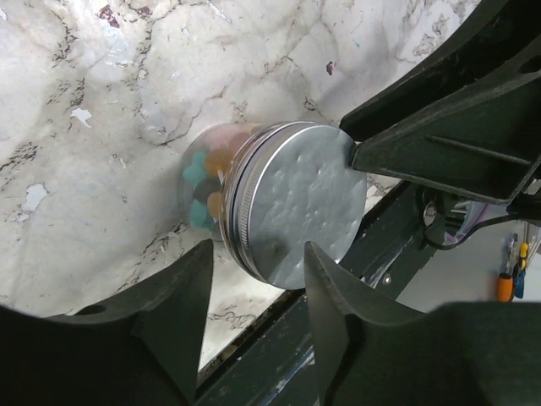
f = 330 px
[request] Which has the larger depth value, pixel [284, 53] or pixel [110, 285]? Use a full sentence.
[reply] Seen from the camera, of pixel [284, 53] and pixel [110, 285] the further one is pixel [284, 53].
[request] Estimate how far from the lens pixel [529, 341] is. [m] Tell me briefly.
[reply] Pixel [529, 341] appears at a camera distance of 0.032 meters.
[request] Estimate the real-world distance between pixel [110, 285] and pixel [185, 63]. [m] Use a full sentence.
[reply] The vector from pixel [110, 285] to pixel [185, 63] has a length of 0.124 meters.
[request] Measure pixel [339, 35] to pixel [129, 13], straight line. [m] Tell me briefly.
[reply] The estimated distance from pixel [129, 13] to pixel [339, 35] is 0.152 meters.
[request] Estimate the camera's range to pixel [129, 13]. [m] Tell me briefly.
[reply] The picture puts pixel [129, 13] at a depth of 0.153 meters.
